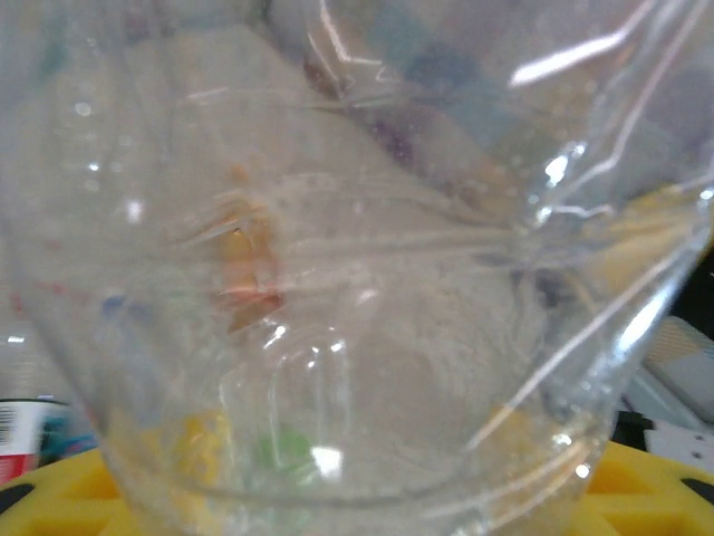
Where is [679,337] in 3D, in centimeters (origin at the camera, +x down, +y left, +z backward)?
(10.2, -49.5, -65.1)

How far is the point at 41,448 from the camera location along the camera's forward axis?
1.004 ft

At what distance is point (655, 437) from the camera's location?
1.311 feet

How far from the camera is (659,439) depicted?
399mm

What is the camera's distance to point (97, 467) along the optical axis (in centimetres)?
6.8

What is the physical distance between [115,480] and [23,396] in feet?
1.051

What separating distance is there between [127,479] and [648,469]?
8.2cm

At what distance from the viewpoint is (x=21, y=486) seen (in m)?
0.062

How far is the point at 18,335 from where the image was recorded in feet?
1.148

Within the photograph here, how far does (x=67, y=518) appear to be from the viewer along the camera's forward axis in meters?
0.057

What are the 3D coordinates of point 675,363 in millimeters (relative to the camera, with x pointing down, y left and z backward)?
(147, -509, -678)

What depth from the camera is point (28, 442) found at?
300 millimetres

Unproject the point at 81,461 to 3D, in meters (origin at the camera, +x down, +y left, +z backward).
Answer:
(0.030, 0.043, -0.069)

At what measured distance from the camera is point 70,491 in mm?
61
